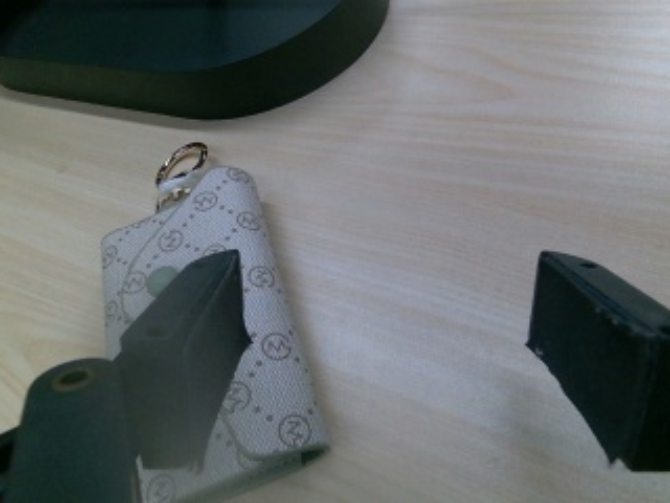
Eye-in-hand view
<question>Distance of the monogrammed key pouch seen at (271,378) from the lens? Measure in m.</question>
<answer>0.125 m.</answer>
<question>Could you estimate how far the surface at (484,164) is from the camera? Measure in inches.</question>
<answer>6.8 in.</answer>
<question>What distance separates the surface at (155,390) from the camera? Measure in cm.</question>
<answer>6.7 cm.</answer>
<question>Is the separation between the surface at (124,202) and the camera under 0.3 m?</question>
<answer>Yes.</answer>
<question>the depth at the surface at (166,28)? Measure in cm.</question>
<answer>28.0 cm.</answer>
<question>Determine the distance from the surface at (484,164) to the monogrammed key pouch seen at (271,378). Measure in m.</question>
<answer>0.111 m.</answer>
